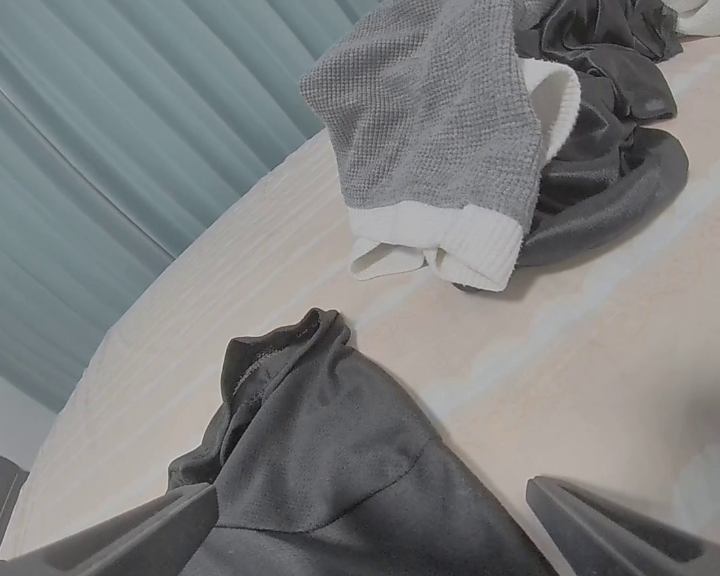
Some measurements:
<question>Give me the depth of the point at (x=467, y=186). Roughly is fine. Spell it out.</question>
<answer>one hundred forty-five millimetres</answer>
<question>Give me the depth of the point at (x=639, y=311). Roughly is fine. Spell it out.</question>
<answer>ninety-seven millimetres</answer>
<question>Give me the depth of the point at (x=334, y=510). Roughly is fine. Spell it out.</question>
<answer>one hundred six millimetres</answer>
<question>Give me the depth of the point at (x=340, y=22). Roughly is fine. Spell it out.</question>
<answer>one thousand one hundred ten millimetres</answer>
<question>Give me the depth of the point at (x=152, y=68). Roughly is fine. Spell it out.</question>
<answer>one thousand fifty millimetres</answer>
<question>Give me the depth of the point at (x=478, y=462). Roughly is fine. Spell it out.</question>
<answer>ninety-eight millimetres</answer>
